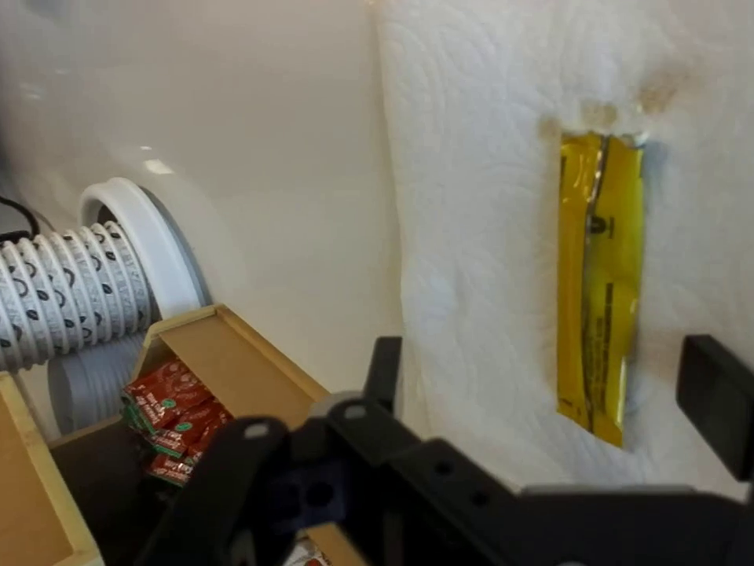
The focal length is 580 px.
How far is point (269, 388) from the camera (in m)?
0.342
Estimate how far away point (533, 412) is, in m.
0.211
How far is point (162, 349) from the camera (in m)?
0.402
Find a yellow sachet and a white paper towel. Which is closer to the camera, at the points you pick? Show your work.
Yellow sachet: at (613, 275), depth ≈ 16.6 cm
White paper towel: at (473, 236), depth ≈ 20.9 cm
Comparison: 16.6 < 20.9
Closer to the camera: yellow sachet
